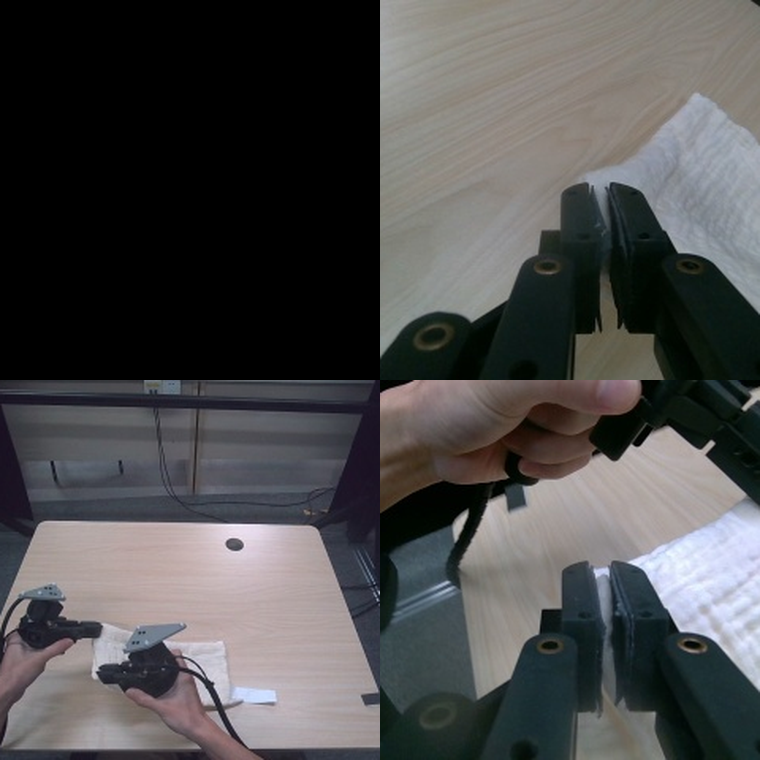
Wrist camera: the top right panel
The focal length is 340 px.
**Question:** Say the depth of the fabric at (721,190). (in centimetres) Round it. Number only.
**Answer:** 27

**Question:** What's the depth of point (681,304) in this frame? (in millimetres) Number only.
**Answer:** 60

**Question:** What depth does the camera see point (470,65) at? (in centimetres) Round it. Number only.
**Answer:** 27

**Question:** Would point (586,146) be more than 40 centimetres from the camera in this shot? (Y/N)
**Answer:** N

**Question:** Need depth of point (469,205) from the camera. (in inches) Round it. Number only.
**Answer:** 8

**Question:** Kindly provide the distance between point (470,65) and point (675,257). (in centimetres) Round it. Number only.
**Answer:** 25

